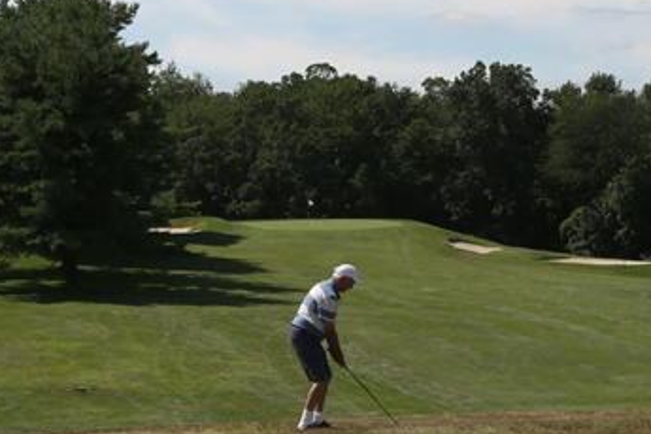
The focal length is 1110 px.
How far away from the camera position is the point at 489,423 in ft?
51.8

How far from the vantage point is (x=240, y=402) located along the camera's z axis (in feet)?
63.9

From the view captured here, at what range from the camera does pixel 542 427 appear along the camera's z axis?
593 inches

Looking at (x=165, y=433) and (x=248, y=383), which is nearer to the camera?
(x=165, y=433)

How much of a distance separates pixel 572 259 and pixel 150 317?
106ft

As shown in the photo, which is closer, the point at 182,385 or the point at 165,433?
the point at 165,433

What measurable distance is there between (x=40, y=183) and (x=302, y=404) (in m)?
19.0

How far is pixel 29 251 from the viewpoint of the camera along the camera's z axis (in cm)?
3746

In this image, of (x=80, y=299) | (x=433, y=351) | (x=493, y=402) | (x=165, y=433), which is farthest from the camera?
(x=80, y=299)

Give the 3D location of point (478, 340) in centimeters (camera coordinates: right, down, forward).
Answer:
(389, 315, 2849)

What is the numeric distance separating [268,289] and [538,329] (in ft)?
34.1

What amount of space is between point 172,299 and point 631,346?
14.3m

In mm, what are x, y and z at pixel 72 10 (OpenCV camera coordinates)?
(-9453, -7724, 40762)

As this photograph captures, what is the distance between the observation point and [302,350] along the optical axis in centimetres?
1450

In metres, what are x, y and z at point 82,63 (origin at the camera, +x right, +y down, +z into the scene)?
(-8.32, -5.25, 37.32)

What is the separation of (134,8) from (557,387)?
85.4 ft

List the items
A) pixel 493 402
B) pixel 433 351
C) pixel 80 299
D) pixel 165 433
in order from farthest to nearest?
pixel 80 299 → pixel 433 351 → pixel 493 402 → pixel 165 433

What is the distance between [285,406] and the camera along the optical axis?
19.3 m

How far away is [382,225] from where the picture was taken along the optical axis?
59.7 metres

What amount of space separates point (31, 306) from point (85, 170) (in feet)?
22.0

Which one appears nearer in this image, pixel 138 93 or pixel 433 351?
pixel 433 351

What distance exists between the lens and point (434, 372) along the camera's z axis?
24.0 metres

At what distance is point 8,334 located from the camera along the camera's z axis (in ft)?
88.0
